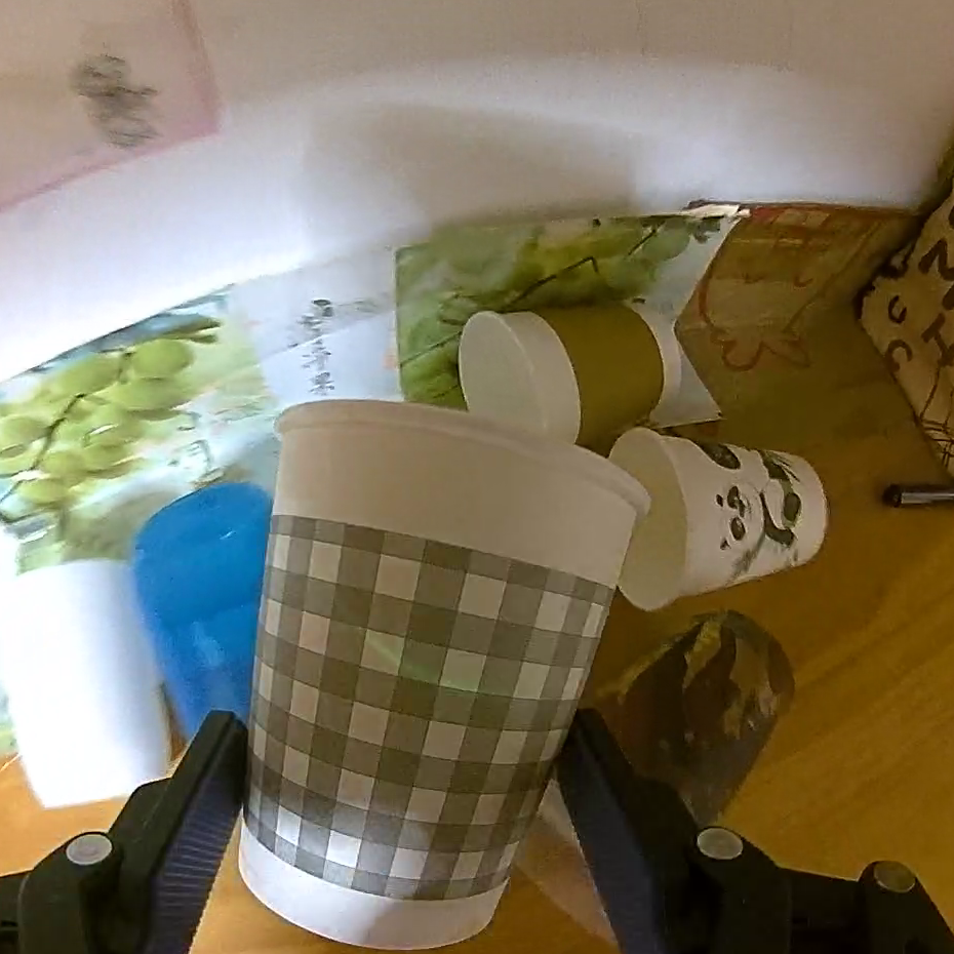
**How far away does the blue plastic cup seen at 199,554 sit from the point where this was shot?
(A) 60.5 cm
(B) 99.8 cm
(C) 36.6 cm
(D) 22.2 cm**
(D)

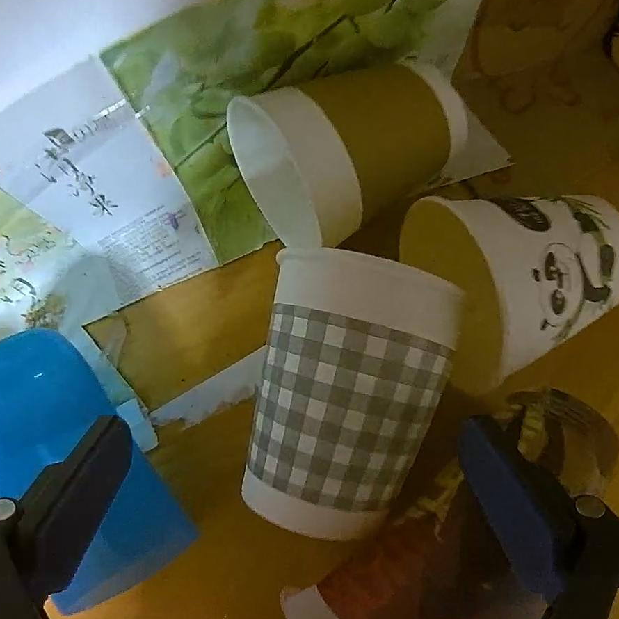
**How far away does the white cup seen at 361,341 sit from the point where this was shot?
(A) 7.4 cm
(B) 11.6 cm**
(B)

